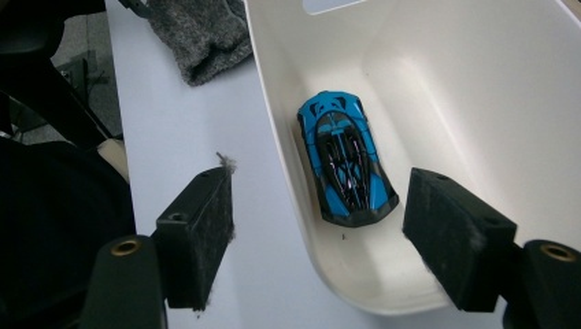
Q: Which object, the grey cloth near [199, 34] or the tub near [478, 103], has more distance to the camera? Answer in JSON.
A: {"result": "grey cloth"}
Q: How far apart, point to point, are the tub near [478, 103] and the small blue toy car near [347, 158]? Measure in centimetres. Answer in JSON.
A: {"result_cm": 14.1}
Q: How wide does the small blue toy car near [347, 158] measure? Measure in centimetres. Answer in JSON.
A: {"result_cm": 6.3}
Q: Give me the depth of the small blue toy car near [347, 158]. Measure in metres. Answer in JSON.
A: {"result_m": 0.276}
